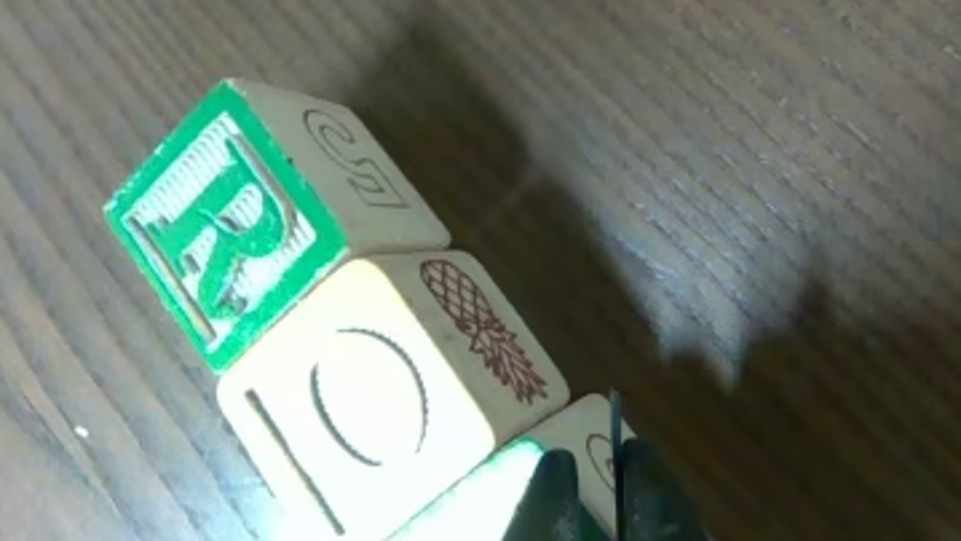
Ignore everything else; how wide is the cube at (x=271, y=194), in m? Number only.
0.038
